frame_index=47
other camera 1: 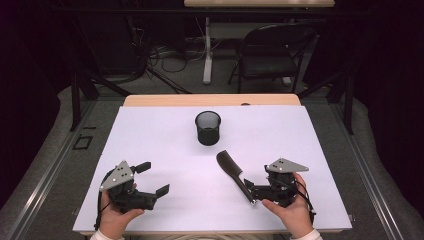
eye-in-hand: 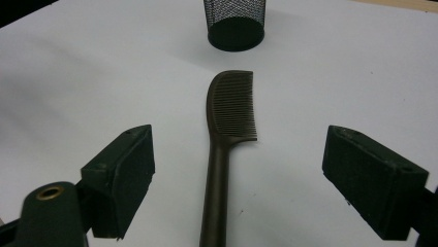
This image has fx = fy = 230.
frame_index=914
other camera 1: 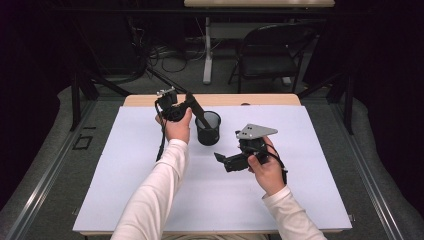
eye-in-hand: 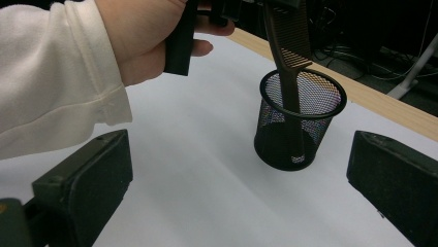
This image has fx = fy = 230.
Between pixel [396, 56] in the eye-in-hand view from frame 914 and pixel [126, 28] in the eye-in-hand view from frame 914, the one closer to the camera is pixel [126, 28] in the eye-in-hand view from frame 914.
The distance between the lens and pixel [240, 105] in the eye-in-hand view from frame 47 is 0.245 metres.
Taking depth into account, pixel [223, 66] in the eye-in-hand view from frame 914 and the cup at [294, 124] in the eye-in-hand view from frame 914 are 0.268 metres apart.
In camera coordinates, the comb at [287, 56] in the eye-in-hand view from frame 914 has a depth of 0.210 metres.
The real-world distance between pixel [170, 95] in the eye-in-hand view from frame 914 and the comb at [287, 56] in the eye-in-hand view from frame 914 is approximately 0.235 metres.
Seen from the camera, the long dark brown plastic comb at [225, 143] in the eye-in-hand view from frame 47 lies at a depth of 0.211 metres.
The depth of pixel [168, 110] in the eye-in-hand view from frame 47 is 0.253 metres.
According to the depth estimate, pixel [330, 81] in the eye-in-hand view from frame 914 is 0.254 metres from the camera.
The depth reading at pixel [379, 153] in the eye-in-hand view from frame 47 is 0.072 metres.
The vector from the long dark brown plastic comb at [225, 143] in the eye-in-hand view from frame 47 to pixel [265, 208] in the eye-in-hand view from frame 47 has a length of 0.066 metres.
